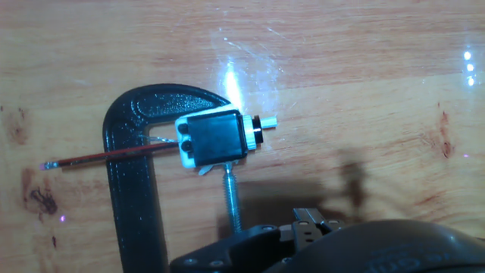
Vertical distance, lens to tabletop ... 37.9 centimeters
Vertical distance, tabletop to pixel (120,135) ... 1.6 centimeters
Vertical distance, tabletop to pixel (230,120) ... 8.2 centimeters
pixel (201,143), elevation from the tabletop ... 8.5 centimeters
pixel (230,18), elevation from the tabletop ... 0.0 centimeters
